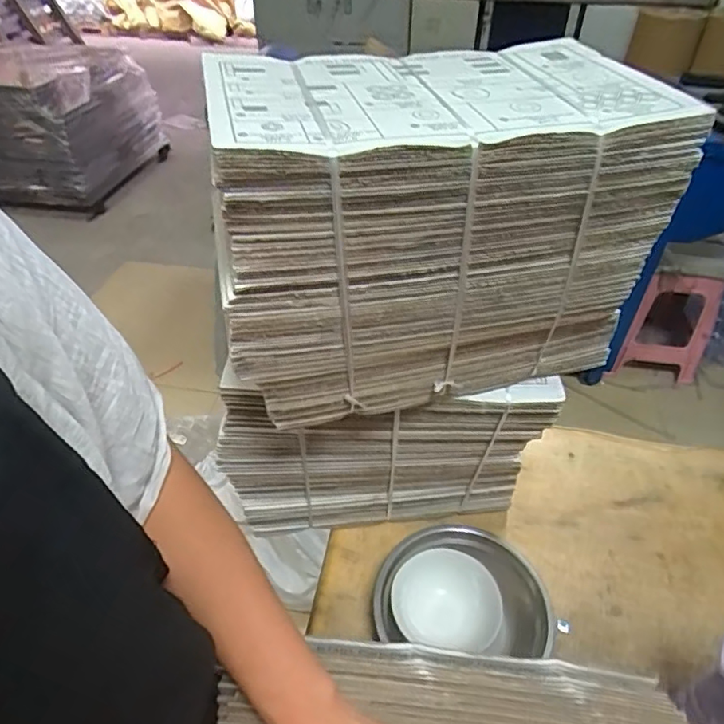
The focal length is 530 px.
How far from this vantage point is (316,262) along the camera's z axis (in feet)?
1.362

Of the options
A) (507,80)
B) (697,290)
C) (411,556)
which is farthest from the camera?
(697,290)

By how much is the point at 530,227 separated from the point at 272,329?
0.232m

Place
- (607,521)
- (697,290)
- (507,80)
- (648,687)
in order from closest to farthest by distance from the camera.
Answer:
(648,687) → (507,80) → (607,521) → (697,290)

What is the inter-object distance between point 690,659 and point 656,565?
0.406ft

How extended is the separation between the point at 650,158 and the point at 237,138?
12.82 inches

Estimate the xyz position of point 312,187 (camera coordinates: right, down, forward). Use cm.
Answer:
(-3.5, -12.3, 37.7)

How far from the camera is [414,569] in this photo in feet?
2.345

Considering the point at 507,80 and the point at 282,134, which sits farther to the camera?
the point at 507,80

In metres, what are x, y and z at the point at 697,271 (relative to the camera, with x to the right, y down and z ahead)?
(1.178, -0.318, 1.844)

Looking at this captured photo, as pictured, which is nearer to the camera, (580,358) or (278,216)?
(278,216)

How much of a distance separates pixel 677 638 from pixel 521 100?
674 millimetres

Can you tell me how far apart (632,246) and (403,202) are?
0.233 metres

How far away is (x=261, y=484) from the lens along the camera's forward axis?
684 millimetres

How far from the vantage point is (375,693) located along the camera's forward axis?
0.417 metres

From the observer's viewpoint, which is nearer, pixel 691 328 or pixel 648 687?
pixel 648 687

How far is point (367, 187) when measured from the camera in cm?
38.8

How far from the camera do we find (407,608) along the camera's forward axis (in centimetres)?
71.5

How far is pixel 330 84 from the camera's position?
0.463m

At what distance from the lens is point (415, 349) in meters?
0.504

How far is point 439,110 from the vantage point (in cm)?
42.0

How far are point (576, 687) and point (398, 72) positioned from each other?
0.558m

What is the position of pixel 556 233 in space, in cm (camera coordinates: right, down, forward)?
(16.7, -11.0, 45.3)
